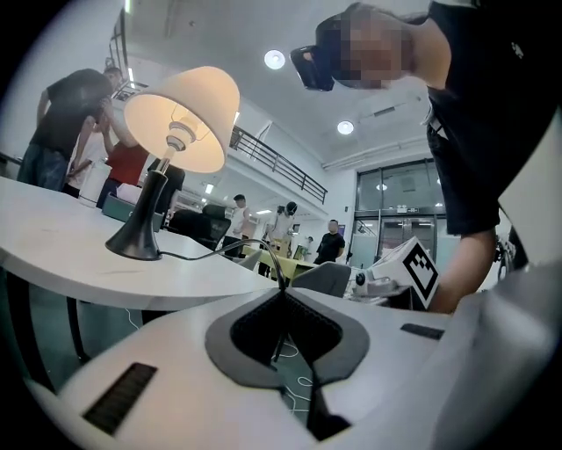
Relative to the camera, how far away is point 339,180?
486.9 cm

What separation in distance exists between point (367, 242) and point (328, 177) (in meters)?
3.050

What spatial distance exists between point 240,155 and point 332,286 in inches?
130.85

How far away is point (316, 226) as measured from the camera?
16.975 ft

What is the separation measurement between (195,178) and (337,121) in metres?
4.901

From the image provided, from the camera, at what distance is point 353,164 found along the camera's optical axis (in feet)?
14.646

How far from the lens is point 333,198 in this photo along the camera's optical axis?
16.127 feet

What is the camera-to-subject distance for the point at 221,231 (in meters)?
1.384

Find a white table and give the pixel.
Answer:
(53, 246)

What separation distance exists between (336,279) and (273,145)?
4228mm

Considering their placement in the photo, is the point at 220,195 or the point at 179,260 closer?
the point at 179,260

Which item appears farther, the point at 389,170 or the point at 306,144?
the point at 306,144

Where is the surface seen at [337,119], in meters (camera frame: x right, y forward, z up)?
(1.797, 3.378, 3.378)

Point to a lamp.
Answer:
(197,107)

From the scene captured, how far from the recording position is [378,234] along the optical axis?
11.410 feet

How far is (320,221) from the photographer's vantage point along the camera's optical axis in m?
5.077

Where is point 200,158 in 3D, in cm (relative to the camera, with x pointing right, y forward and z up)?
(-17.5, 24.6, 14.5)

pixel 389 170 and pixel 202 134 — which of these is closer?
pixel 202 134

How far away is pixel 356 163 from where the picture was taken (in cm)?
431.3
